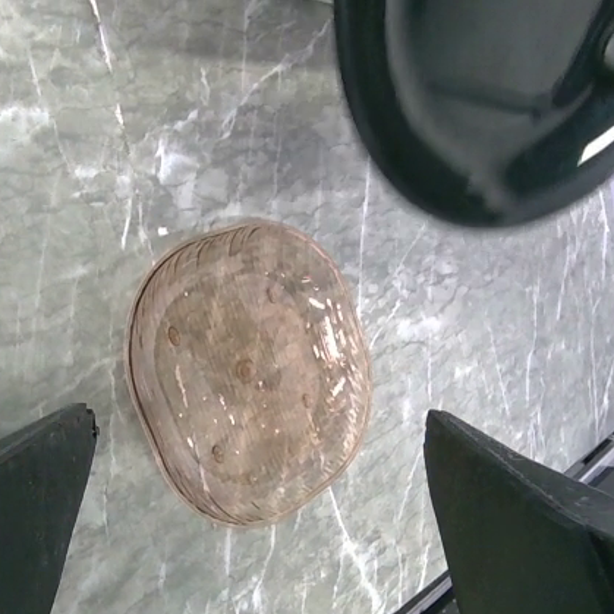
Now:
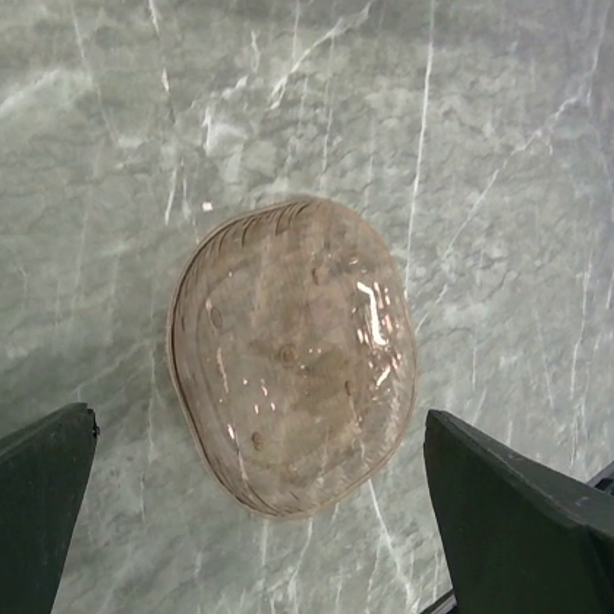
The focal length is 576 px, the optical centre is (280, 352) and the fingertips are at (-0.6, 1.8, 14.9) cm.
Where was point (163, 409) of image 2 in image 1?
[124, 425]
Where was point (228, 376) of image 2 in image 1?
[187, 391]
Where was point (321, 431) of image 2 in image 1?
[281, 442]
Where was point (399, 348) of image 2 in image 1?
[354, 361]
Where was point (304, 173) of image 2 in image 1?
[255, 198]
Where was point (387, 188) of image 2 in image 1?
[337, 210]
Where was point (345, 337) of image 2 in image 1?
[300, 352]
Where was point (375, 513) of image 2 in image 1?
[337, 521]
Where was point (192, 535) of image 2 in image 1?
[156, 546]
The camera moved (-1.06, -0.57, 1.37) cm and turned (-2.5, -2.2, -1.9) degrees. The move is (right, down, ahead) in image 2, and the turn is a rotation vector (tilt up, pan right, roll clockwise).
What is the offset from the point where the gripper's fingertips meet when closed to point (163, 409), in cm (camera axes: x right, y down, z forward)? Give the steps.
Same point in image 1: (124, 425)
Lens distortion: small
Without the rotation = (124, 425) rotated by (2.5, 2.2, 1.9) degrees = (146, 394)
Disparity in x = 146 - 163 = -17 px
Pixels from centre = 146 - 280 = -134 px
Depth = (focal length * move right - pixels from centre * move ahead) / disparity = (576 * (-1.06) - (-134) * 1.37) / (-17) = (-610.56 - (-183.58)) / (-17) = -426.98 / (-17) = 25.1 cm
Right of the camera = (x - centre x) * depth / focal length = (163 - 280) * 25.1 / 576 = -5.1 cm
Down from the camera = (y - centre y) * depth / focal length = (409 - 352) * 25.1 / 576 = 2.5 cm
Offset = (right, down, depth) - fingertips = (-5.1, 2.5, 25.1) - (-0.6, 1.8, 14.9) = (-4.5, 0.7, 10.2) cm
Between the fingers? no
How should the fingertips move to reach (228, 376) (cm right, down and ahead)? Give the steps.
Same point in image 1: (187, 391)
Lens distortion: small
Without the rotation = (187, 391) rotated by (2.5, 2.2, 1.9) degrees = (209, 363)
Disparity in x = 209 - 228 = -19 px
Pixels from centre = 209 - 280 = -71 px
Depth = (focal length * move right - pixels from centre * move ahead) / disparity = (576 * (-1.06) - (-71) * 1.37) / (-19) = (-610.56 - (-97.27)) / (-19) = -513.29 / (-19) = 27.0 cm
Right of the camera = (x - centre x) * depth / focal length = (228 - 280) * 27.0 / 576 = -2.4 cm
Down from the camera = (y - centre y) * depth / focal length = (376 - 352) * 27.0 / 576 = 1.1 cm
Offset = (right, down, depth) - fingertips = (-2.4, 1.1, 27.0) - (-0.6, 1.8, 14.9) = (-1.8, -0.7, 12.1) cm
Between the fingers? no
